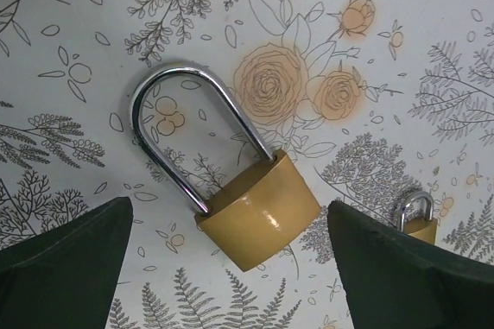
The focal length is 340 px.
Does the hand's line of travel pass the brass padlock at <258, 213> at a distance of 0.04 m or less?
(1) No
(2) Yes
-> 2
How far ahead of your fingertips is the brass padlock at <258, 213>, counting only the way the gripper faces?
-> 0.008 m.
